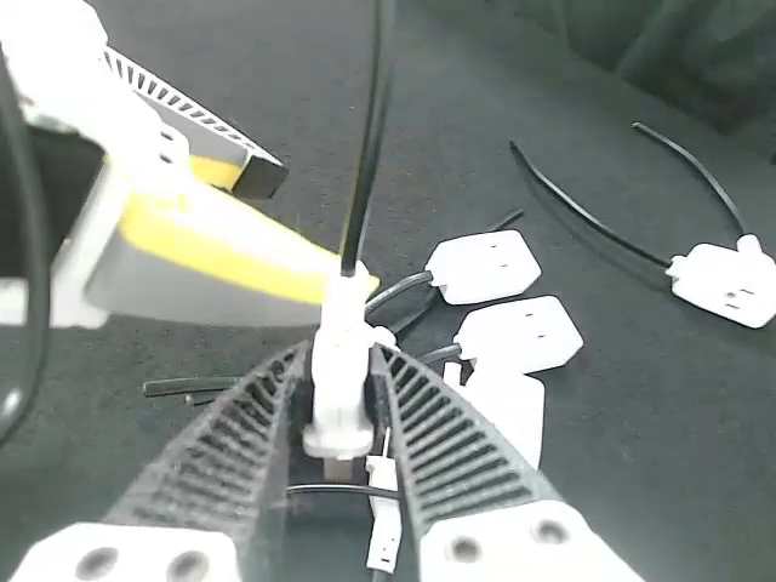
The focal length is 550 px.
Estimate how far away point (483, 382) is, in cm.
23.1
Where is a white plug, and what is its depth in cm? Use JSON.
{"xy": [491, 266], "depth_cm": 26.7}
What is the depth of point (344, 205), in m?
0.306
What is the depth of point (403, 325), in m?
0.262
